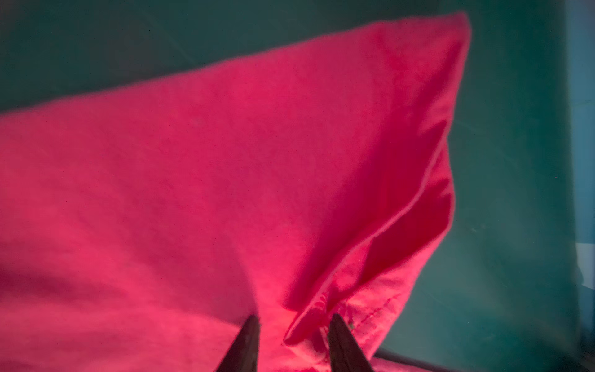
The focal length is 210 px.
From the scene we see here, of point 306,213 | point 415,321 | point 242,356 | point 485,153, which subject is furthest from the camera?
point 415,321

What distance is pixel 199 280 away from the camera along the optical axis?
0.276ft

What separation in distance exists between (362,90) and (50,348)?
0.461ft

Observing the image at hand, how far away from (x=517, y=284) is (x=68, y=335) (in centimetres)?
31.1

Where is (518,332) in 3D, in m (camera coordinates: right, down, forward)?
(0.258, 0.139, 0.237)

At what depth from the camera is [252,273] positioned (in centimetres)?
9.1

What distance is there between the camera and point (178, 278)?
8.1 centimetres

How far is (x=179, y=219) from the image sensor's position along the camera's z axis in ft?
0.244

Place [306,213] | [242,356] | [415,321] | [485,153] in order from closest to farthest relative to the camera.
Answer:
[242,356]
[306,213]
[485,153]
[415,321]

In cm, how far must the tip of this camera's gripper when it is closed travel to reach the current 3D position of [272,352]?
3.1

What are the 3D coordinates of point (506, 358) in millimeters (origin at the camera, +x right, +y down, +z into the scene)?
(262, 179, 253)

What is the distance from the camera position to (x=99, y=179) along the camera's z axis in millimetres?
62

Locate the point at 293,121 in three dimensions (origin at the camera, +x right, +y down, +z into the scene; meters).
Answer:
(0.000, -0.027, 0.076)

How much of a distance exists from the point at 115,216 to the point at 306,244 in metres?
0.071

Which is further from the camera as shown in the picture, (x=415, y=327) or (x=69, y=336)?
(x=415, y=327)

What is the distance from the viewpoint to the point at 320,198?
91 millimetres

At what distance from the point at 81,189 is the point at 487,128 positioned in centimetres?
17.7

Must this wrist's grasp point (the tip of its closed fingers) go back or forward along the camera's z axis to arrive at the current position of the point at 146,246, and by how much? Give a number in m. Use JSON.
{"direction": "back", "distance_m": 0.021}

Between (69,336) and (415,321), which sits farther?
(415,321)

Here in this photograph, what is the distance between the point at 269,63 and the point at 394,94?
50 millimetres

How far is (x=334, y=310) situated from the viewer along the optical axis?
0.361 ft

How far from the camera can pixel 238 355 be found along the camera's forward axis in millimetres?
69

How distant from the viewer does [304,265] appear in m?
0.099

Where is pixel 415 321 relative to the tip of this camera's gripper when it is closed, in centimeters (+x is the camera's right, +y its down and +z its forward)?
(8.9, 2.9, 5.6)

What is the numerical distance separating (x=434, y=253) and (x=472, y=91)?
0.279ft

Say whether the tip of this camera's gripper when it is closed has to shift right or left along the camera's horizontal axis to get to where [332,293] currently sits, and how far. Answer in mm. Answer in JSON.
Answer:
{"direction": "right", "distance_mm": 21}

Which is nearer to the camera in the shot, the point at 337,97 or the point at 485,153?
the point at 337,97
